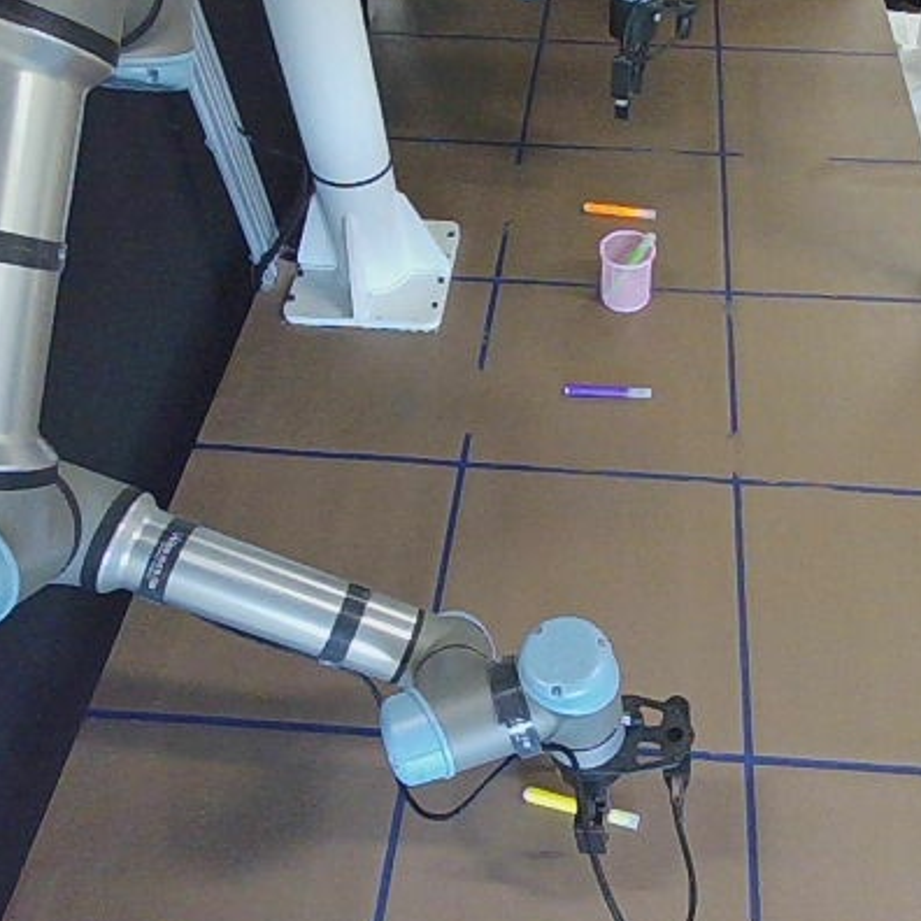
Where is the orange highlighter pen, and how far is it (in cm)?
(601, 208), 158.4 cm
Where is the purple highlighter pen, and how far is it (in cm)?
(615, 391), 132.9 cm
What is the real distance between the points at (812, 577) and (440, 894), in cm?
60.4
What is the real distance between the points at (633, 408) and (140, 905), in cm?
88.8
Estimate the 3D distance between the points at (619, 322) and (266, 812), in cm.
89.6
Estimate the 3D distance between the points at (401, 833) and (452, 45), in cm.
170.9
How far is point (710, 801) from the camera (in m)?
0.980
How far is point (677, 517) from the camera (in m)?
1.200
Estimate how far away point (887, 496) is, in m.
1.223
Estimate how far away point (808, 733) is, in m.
1.025
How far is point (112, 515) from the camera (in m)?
0.717
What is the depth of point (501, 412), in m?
1.311
